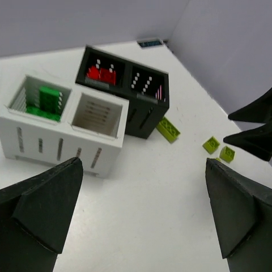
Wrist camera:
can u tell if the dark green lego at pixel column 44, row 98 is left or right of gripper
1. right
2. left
2. left
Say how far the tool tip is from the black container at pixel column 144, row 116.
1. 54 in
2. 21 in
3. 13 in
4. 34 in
3. 13 in
